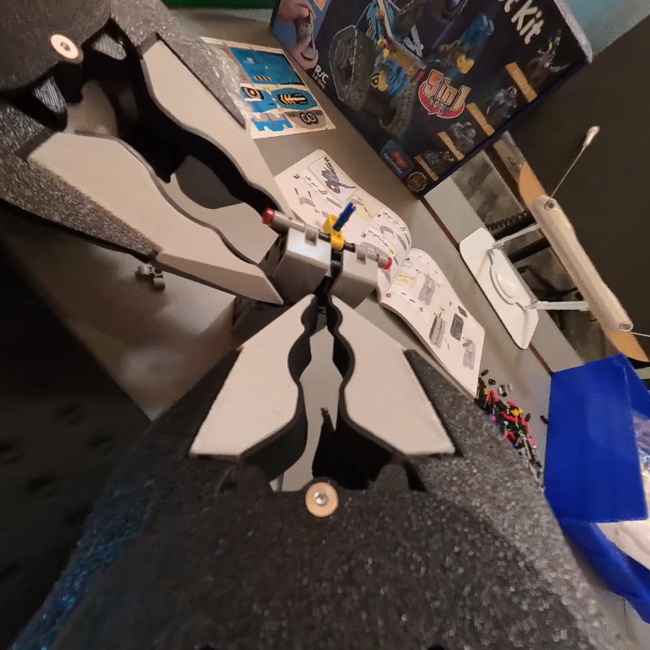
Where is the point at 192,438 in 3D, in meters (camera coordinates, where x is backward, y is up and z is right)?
(-0.067, -0.028, -0.032)

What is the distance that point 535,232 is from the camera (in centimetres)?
310.1

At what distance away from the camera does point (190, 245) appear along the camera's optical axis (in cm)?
11.0

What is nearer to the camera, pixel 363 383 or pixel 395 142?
pixel 363 383

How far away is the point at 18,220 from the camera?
167 mm

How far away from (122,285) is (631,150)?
555mm

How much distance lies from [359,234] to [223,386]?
280 mm

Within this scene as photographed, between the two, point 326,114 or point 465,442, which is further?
point 326,114

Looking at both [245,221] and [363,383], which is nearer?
[363,383]

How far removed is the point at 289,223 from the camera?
136 mm

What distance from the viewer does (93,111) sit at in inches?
4.26

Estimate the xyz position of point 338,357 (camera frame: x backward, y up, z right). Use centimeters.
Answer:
(-10.8, -1.3, 0.5)

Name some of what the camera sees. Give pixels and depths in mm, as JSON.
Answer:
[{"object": "kit box", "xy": [439, 70], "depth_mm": 330}, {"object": "sticker sheet", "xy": [281, 91], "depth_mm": 354}]

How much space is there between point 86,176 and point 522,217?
2188mm

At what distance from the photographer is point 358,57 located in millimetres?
358

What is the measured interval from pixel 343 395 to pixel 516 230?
7.153ft

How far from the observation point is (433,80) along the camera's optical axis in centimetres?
33.9

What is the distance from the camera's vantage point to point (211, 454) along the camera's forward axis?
0.208 feet
